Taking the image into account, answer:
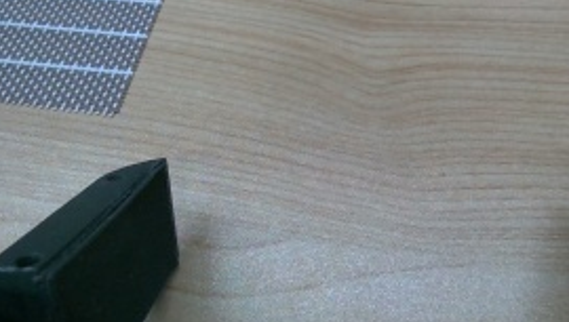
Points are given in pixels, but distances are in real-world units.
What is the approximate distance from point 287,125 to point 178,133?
2.7cm

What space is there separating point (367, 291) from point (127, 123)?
0.072 meters

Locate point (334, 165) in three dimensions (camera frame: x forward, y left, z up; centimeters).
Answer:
(10.8, -1.2, -0.1)

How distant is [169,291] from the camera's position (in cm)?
10.0

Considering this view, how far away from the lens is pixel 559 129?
0.106 m

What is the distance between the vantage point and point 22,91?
0.417 feet

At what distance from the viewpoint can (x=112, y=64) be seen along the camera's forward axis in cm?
12.8

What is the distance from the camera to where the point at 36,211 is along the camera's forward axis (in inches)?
4.39

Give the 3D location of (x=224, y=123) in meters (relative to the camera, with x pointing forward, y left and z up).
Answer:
(0.117, 0.015, 0.010)

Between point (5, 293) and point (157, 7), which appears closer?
point (5, 293)

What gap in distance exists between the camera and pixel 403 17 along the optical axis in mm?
125

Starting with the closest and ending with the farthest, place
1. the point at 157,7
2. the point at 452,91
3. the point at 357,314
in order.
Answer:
the point at 357,314
the point at 452,91
the point at 157,7

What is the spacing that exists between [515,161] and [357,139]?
0.038 m

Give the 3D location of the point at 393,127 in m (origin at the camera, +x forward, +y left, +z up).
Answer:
(0.111, -0.027, 0.008)

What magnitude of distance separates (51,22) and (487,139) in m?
0.124

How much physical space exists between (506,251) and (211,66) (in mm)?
86

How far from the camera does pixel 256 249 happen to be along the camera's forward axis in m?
0.102

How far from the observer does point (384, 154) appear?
0.354ft

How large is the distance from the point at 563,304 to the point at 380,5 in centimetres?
9.0

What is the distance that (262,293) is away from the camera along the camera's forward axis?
97 millimetres

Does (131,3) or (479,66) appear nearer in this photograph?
(479,66)

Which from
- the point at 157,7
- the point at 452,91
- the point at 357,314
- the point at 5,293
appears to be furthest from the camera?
the point at 157,7
